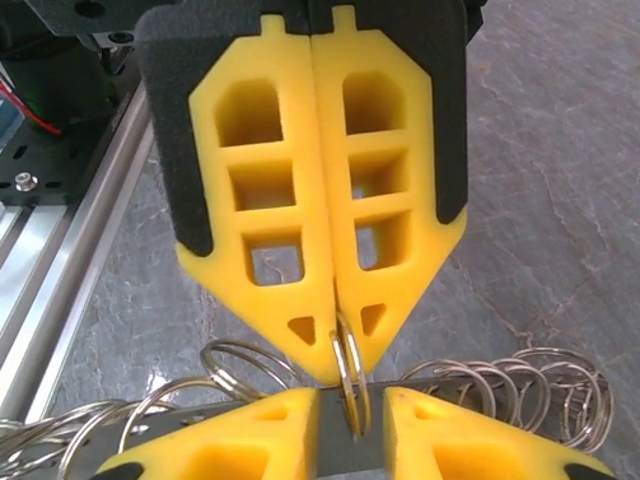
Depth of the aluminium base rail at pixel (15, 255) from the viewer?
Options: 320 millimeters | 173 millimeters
320 millimeters
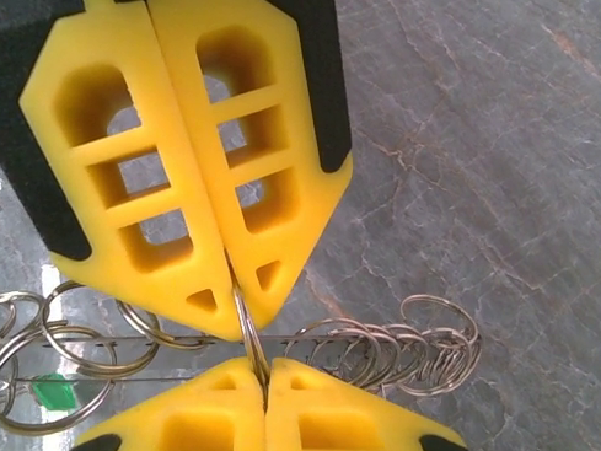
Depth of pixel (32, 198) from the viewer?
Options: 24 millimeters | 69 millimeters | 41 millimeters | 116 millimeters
69 millimeters
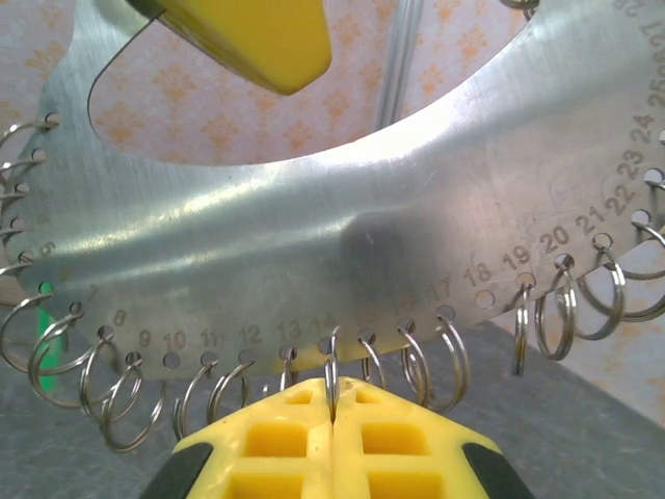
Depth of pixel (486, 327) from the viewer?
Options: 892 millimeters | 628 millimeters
628 millimeters
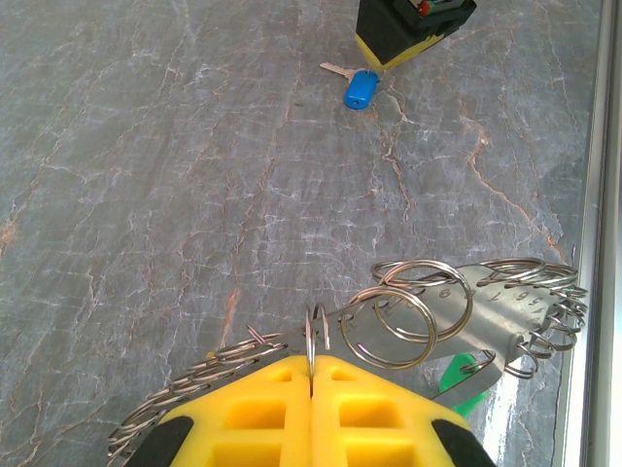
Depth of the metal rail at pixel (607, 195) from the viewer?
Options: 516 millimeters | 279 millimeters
279 millimeters
